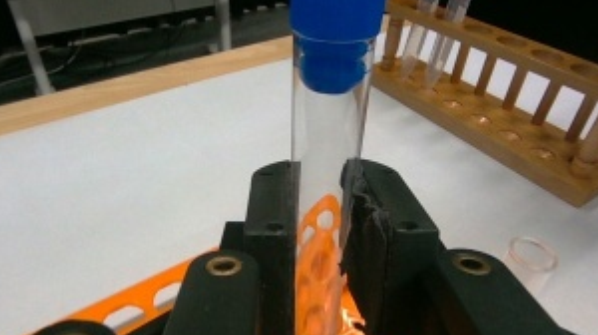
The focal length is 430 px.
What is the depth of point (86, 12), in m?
1.60
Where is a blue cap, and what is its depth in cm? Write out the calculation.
Position in the image: (339, 20)
Edges: (292, 22), (379, 27)
Span in the image = sqrt((379 - 292)^2 + (27 - 22)^2) = 87 px
True span: about 1.2 cm
Distance from the camera = focal length * true span / span in the image = 430 * 1.2 / 87 = 5.9 cm
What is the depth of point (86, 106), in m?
0.45
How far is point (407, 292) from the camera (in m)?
0.08
